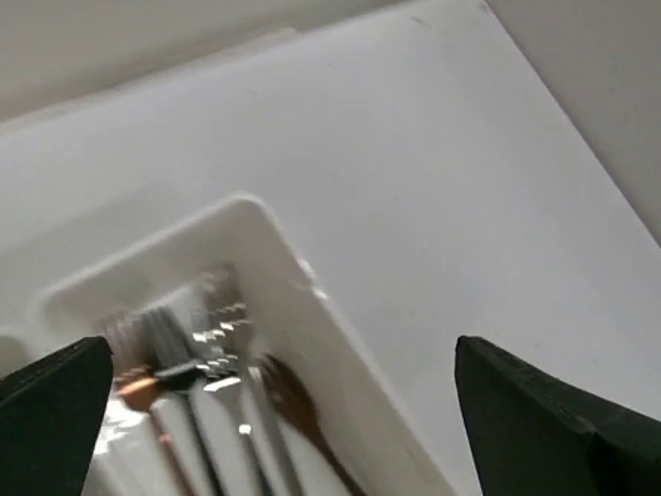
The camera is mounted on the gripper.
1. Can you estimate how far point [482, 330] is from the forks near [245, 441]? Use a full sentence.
The forks near [245, 441] and point [482, 330] sit about 8.8 inches from each other.
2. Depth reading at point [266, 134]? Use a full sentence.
The estimated depth of point [266, 134] from the camera is 18.4 inches.
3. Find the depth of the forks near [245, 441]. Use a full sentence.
Judging by eye, the forks near [245, 441] are 14.3 inches from the camera.
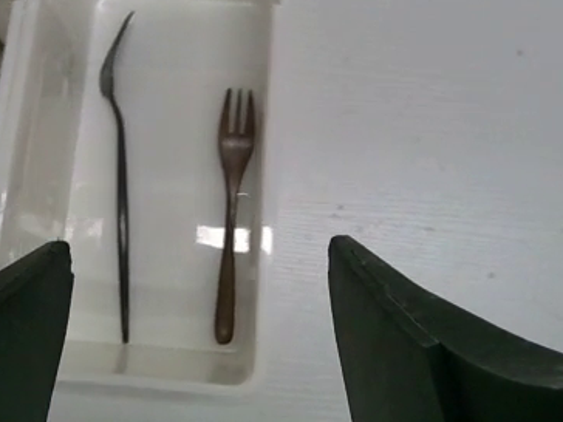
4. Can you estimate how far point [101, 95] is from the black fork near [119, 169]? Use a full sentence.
The black fork near [119, 169] and point [101, 95] sit about 2.2 inches from each other.
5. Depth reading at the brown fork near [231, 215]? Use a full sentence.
The estimated depth of the brown fork near [231, 215] from the camera is 15.2 inches.
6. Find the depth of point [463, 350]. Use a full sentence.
Judging by eye, point [463, 350] is 3.2 inches from the camera.
